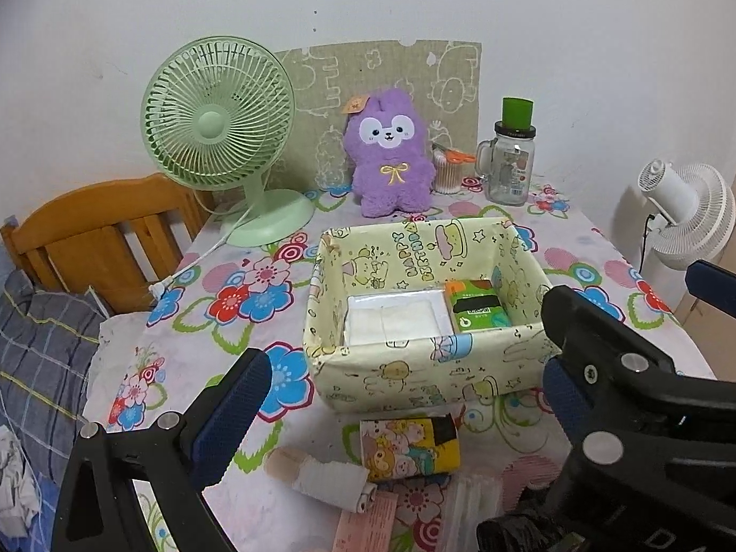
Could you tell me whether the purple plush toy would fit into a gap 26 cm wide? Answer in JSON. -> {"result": true}
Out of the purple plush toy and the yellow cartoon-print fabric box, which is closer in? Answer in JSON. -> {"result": "yellow cartoon-print fabric box"}
